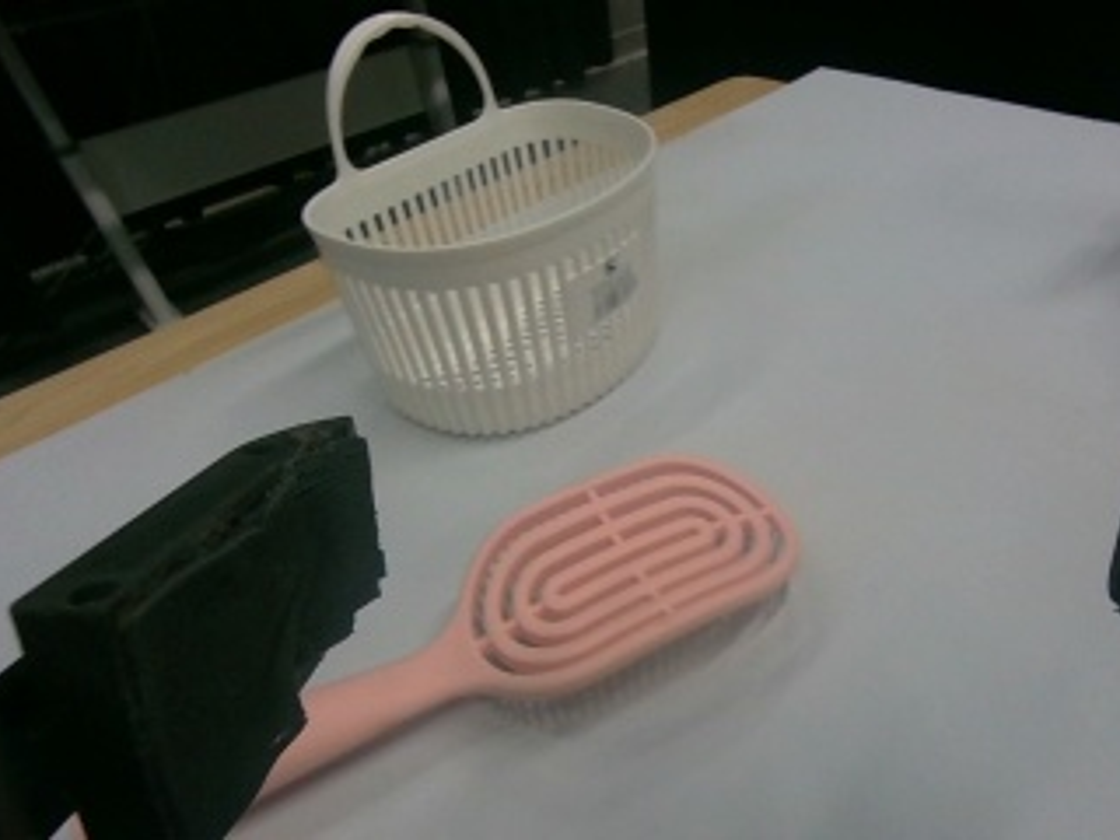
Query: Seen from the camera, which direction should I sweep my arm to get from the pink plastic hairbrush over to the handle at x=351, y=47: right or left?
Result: Left
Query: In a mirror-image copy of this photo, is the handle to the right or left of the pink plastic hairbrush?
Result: Right
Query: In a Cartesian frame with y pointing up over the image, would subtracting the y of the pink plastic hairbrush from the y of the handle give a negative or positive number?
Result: Positive
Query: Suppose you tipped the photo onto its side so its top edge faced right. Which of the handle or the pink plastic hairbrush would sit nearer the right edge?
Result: The handle
